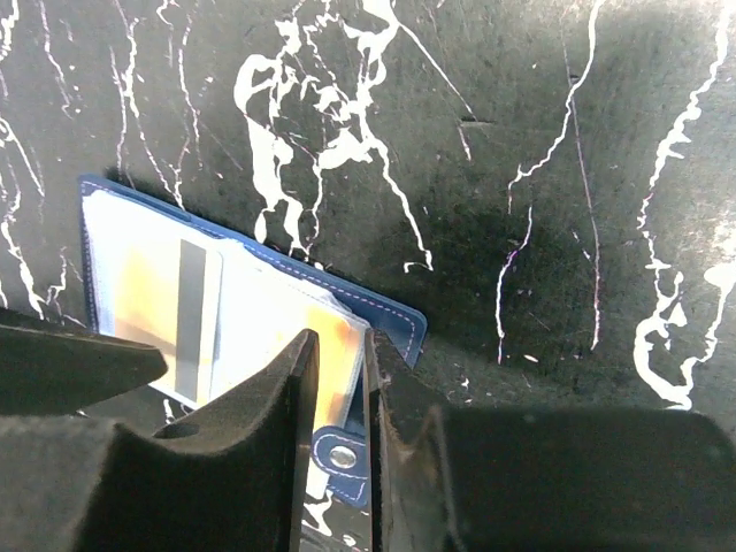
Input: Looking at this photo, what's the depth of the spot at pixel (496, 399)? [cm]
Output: Approx. 17.3 centimetres.
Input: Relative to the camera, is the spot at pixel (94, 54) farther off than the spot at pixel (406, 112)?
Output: Yes.
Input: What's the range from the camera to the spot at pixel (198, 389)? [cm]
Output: Approx. 22.9 centimetres.
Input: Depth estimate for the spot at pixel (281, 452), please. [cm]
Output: Approx. 9.4 centimetres.
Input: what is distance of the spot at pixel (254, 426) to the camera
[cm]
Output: Approx. 7.6 centimetres.
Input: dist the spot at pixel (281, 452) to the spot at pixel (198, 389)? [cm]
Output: Approx. 14.9 centimetres.
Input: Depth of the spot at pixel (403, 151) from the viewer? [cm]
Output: Approx. 15.3 centimetres.
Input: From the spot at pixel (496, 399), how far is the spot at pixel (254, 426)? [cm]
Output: Approx. 11.6 centimetres.
